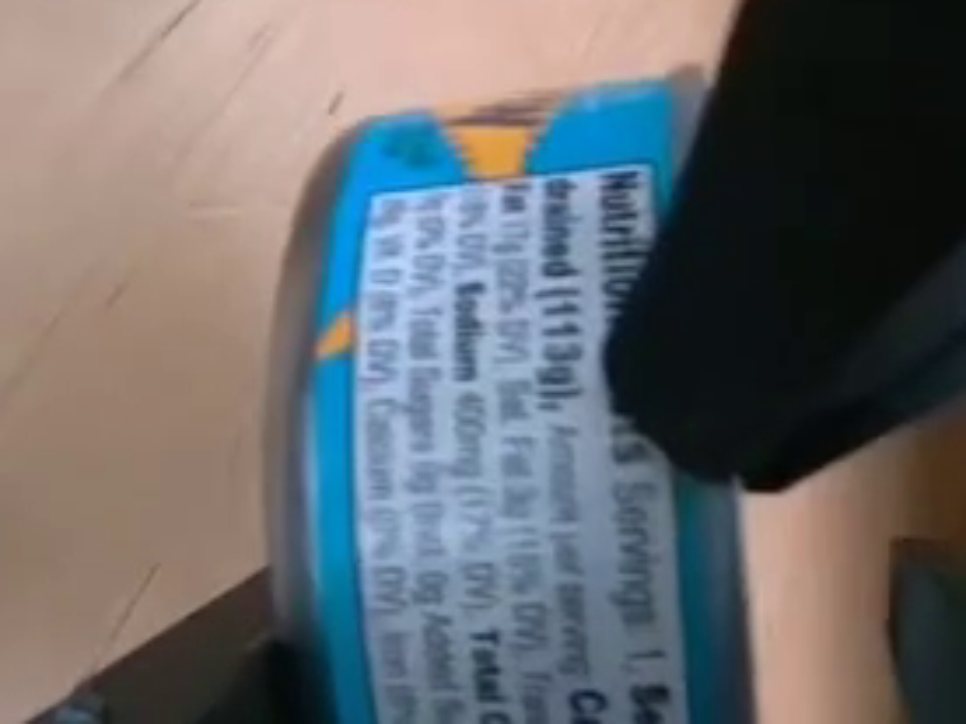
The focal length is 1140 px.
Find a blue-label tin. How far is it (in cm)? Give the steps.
Position in the image: (509, 564)
Endpoints: (276, 556), (736, 510)
Span in pixels = sqrt((736 - 276)^2 + (556 - 510)^2) = 462 px
Physical span ≈ 3.3 cm
Distance = focal length * physical span / span in pixels = 1140 * 3.3 / 462 = 8.1 cm
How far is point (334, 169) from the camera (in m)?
0.091
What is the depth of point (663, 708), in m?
0.080
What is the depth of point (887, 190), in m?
0.063
